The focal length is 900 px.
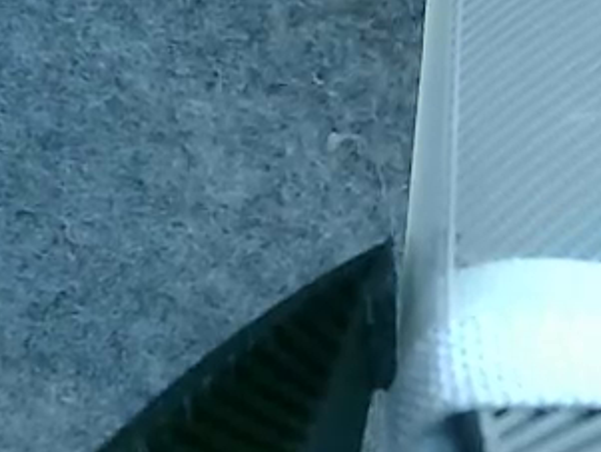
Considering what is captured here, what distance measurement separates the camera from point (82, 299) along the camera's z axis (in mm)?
274

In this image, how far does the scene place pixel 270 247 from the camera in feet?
0.86

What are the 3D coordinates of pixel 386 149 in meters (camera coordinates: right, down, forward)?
(0.024, -0.021, 0.252)

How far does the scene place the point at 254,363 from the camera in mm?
109

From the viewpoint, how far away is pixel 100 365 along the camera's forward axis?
278 mm

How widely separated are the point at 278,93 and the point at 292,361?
15.3 centimetres

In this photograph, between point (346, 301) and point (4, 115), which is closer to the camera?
point (346, 301)

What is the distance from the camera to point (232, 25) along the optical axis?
250 millimetres

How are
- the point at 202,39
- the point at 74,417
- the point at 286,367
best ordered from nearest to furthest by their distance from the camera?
the point at 286,367, the point at 202,39, the point at 74,417

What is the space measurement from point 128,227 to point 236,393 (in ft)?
0.56

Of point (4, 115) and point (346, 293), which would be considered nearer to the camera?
point (346, 293)

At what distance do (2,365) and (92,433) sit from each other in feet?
0.11

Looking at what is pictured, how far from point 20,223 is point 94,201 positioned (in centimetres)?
2.2

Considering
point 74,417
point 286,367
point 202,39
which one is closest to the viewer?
point 286,367

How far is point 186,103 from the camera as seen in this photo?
0.26m

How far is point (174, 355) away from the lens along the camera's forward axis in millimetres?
274

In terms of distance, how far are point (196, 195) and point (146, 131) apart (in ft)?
0.07

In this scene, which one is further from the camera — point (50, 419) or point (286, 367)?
point (50, 419)

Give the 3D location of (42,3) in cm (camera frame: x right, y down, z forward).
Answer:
(-7.0, -6.1, 25.5)

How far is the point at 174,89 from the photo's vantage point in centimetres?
25.6

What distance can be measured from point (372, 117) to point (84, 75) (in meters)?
0.08

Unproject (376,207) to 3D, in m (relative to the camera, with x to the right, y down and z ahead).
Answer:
(0.021, -0.005, 0.256)

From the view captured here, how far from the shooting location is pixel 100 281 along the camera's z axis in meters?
0.27
